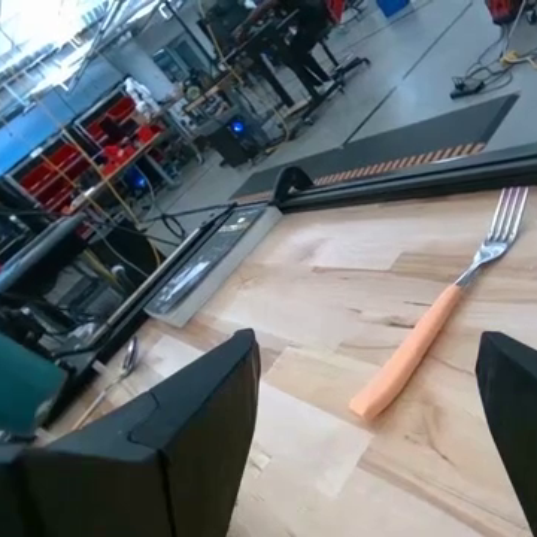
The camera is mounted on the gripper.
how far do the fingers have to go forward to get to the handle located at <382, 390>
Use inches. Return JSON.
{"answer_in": 6.2}
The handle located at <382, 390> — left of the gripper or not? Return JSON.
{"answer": false}
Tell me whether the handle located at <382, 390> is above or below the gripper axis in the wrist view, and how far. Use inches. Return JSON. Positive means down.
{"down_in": 4.6}
